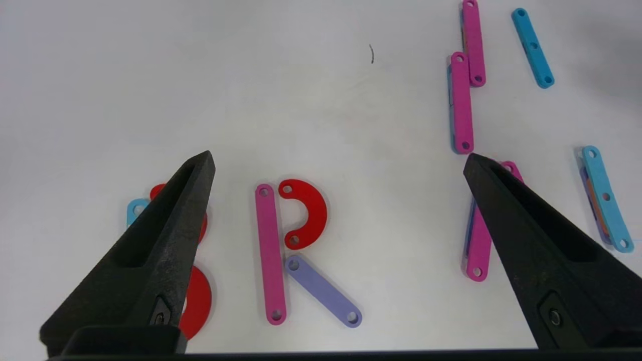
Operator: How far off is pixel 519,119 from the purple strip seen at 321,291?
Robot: They're about 305 millimeters apart.
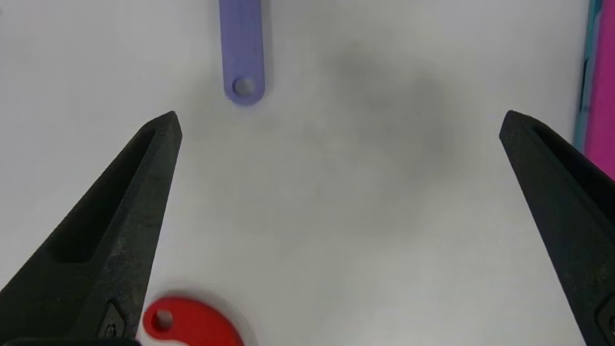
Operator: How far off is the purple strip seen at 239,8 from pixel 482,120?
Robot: They're about 122 millimeters apart.
